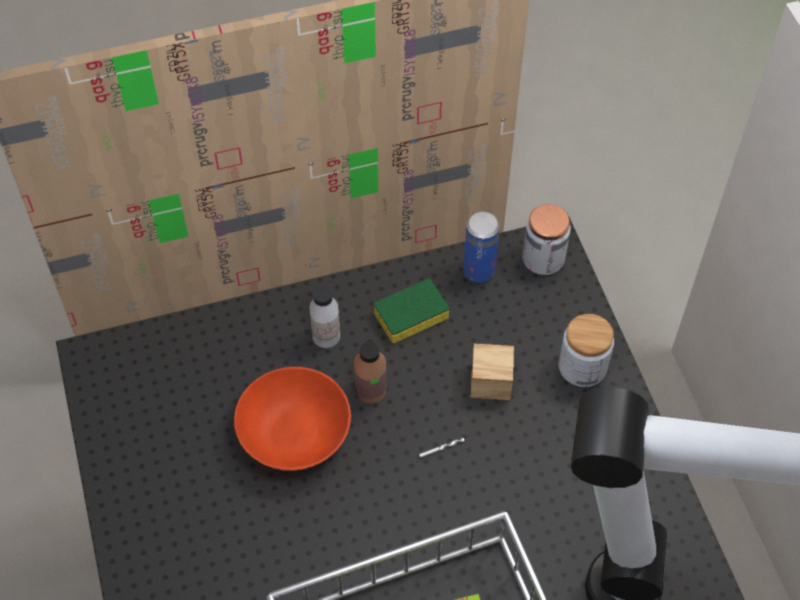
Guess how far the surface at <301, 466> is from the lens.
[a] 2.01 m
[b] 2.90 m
a
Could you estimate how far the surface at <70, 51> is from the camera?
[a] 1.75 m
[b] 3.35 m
b
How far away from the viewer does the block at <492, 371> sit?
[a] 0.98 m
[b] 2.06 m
b
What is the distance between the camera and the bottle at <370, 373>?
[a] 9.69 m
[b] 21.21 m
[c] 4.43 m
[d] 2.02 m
d
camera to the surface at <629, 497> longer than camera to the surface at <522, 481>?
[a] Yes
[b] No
b
